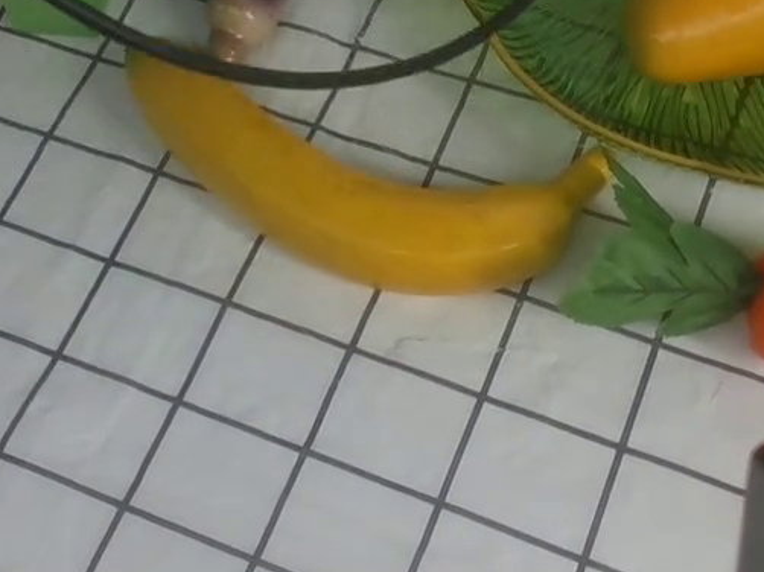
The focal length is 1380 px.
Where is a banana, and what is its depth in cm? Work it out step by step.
Position in the image: (417, 241)
Opposite edges: (172, 152), (569, 235)
Apparent span = sqrt((569 - 172)^2 + (235 - 152)^2) = 406 px
Actual span ≈ 14.6 cm
Depth = focal length * actual span / apparent span = 1380 * 14.6 / 406 = 49.6 cm
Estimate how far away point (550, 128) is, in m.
0.516
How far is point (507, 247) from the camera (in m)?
0.463
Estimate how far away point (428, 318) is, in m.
0.481
